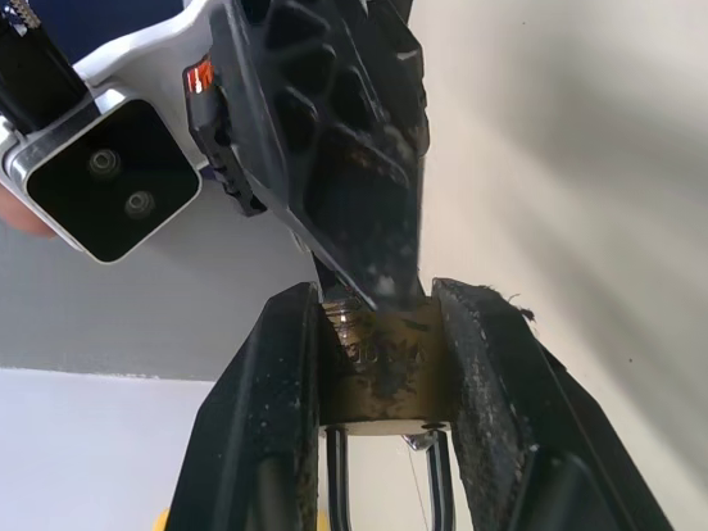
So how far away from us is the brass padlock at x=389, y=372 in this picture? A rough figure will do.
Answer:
8 cm
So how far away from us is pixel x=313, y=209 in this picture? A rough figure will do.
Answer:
7 cm
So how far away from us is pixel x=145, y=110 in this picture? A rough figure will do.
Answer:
13 cm
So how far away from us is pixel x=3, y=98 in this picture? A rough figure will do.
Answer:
11 cm
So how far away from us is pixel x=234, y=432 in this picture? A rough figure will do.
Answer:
6 cm
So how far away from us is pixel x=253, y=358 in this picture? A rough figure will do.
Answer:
7 cm
